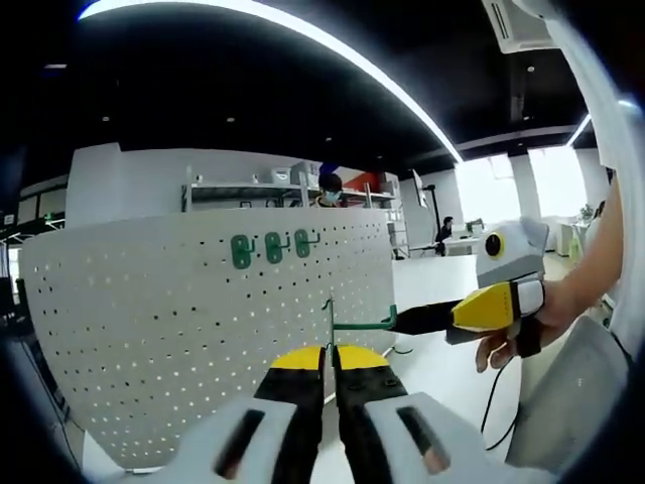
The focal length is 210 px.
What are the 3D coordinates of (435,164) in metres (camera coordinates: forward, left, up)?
(4.828, -2.932, 2.152)

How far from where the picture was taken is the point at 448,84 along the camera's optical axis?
2051 millimetres

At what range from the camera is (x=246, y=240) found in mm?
272

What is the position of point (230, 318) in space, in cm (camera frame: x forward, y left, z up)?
(24.6, 12.3, -9.3)

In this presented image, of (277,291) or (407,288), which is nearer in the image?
(277,291)

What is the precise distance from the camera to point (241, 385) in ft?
0.79

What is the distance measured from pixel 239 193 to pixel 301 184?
0.82 m

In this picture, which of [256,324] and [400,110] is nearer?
[256,324]

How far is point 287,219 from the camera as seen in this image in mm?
321

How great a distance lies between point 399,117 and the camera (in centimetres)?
295.8

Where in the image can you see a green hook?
[356,326]

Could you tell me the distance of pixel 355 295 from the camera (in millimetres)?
417

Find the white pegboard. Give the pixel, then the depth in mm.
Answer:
[151, 333], 172 mm

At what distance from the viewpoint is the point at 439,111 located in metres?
2.77

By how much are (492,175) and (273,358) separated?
6015 millimetres

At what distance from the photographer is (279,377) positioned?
0.07m

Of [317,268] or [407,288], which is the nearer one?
[317,268]

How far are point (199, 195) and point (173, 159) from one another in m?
0.75

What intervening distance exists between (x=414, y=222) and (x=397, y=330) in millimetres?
5483
